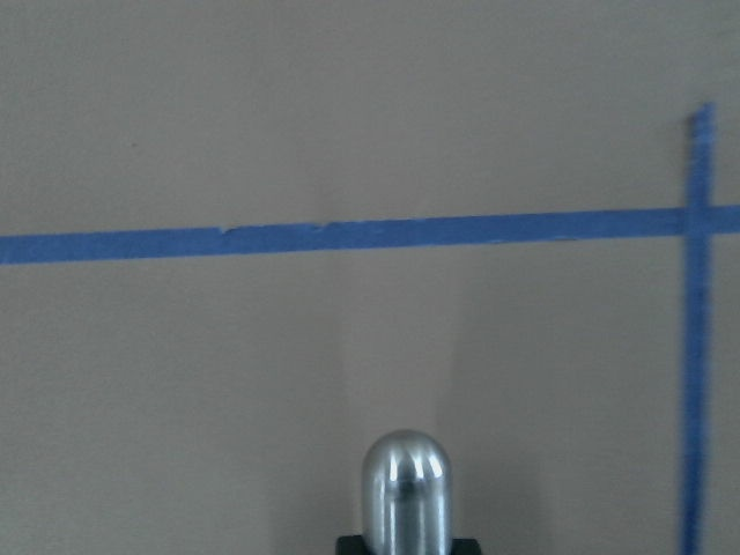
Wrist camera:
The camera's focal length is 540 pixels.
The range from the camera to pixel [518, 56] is 19 cm.
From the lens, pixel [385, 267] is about 19 cm away.
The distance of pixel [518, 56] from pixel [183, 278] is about 14 cm.
